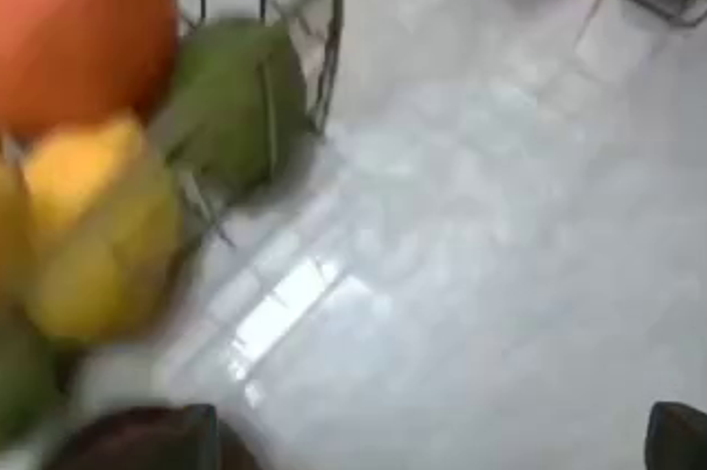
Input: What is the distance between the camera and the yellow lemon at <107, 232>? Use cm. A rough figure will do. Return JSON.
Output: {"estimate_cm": 20}
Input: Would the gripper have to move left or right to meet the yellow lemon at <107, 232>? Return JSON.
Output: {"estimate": "left"}
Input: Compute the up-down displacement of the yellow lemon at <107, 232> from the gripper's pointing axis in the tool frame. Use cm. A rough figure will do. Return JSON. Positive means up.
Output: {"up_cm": 1}
